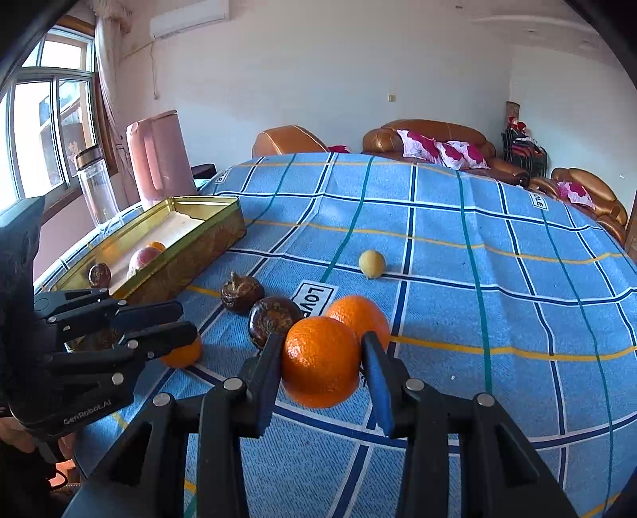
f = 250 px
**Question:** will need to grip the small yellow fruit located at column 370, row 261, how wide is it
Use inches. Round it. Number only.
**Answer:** 1

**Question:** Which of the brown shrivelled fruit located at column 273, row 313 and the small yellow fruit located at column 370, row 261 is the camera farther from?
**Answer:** small yellow fruit

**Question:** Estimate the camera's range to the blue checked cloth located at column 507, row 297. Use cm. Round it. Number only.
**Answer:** 19

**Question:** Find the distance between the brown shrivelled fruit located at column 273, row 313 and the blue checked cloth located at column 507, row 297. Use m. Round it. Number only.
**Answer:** 0.22

